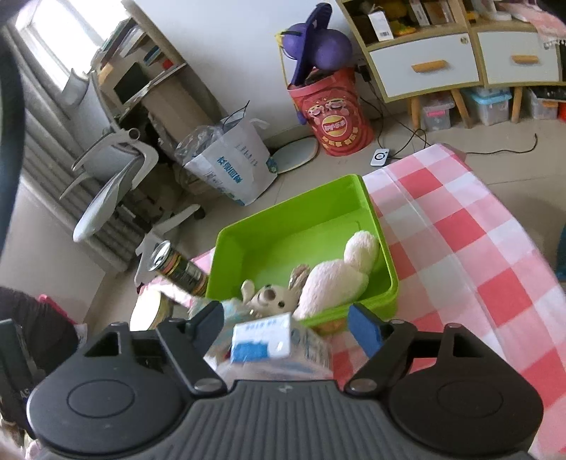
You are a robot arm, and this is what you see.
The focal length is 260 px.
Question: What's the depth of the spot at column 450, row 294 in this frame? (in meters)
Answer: 0.249 m

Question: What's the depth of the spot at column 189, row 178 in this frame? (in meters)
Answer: 1.346 m

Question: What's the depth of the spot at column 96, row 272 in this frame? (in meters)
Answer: 1.483 m

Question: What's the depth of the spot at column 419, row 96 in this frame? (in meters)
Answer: 0.756 m

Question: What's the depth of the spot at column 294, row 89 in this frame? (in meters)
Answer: 0.872 m

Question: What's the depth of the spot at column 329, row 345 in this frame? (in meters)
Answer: 0.288 m

